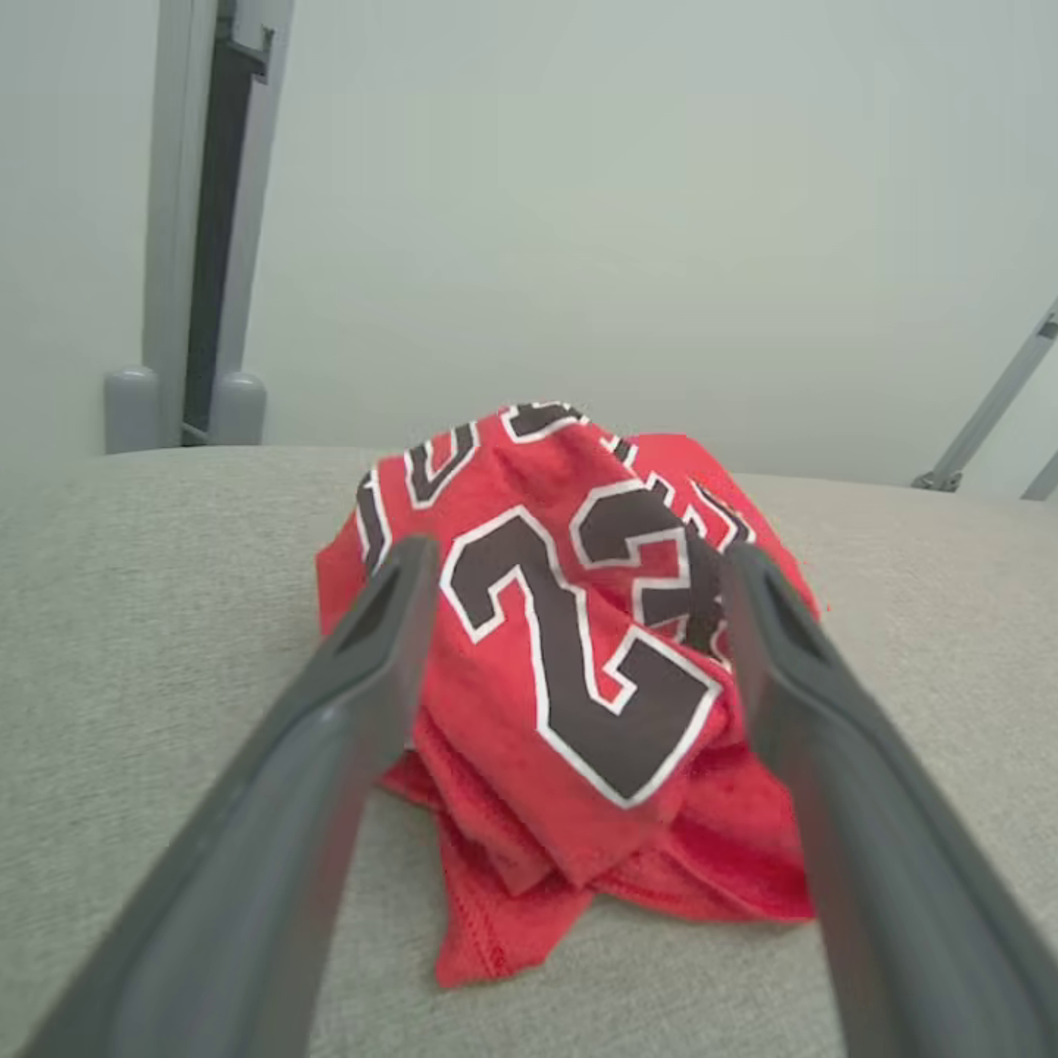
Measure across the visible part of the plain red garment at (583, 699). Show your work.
Actual size ≈ 14.1 cm
Edges: (528, 404), (621, 897)
Apparent size = √((621 - 528)² + (897 - 404)²) = 502 px
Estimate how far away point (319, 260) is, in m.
0.563
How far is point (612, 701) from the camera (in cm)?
17.7
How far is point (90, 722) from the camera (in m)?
0.207
